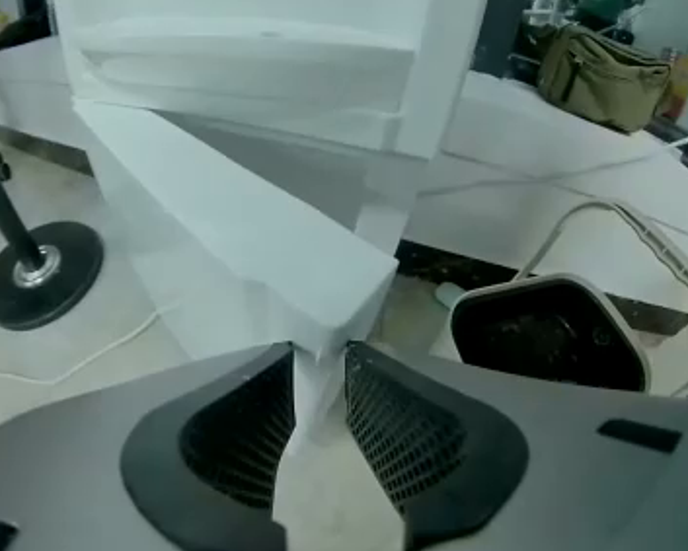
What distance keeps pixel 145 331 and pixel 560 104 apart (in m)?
0.830

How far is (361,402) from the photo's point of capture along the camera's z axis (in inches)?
4.33

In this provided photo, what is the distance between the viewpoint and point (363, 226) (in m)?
0.255

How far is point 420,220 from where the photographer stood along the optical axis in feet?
1.730

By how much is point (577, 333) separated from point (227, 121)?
0.517 metres

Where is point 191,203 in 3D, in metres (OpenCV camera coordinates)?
(-0.065, -0.029, 0.113)

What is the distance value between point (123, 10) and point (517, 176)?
1.766 ft

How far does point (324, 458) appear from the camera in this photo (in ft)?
1.372

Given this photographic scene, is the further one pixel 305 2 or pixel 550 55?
pixel 550 55

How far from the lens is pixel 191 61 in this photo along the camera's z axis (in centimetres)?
11.3

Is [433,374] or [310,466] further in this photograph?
[310,466]

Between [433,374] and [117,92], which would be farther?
[117,92]

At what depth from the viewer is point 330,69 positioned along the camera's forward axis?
0.111 m

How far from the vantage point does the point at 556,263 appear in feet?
1.760

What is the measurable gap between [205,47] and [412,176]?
0.511ft

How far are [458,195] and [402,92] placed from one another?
0.389m

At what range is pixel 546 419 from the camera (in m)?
0.060

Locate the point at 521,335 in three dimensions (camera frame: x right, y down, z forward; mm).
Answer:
(247, 94, 396)

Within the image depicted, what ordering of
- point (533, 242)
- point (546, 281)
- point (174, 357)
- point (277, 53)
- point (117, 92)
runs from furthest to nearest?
point (533, 242) → point (174, 357) → point (546, 281) → point (117, 92) → point (277, 53)

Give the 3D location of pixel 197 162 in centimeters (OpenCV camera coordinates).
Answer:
(-7.0, -5.2, 12.3)

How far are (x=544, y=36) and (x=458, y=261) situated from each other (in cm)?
47.7

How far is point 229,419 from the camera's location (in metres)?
0.077

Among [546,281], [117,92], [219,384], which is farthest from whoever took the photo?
[546,281]
